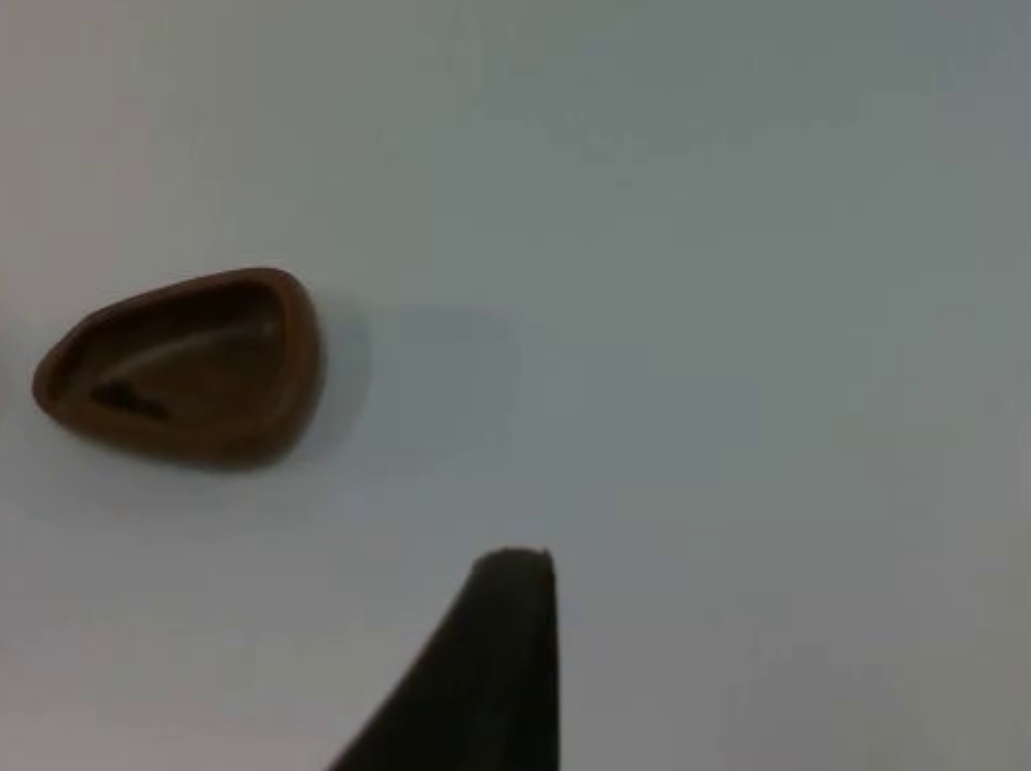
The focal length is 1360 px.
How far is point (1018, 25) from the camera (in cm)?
57.4
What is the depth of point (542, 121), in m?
0.554
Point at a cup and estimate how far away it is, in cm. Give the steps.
Location: (182, 360)
Endpoints: (36, 368), (323, 368)
Apparent size = 323 − 36 = 287 px
Actual size ≈ 9.7 cm
Distance from the camera = focal length × actual size ÷ apparent size = 1360 × 9.7 ÷ 287 = 46.0 cm
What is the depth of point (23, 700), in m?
0.408
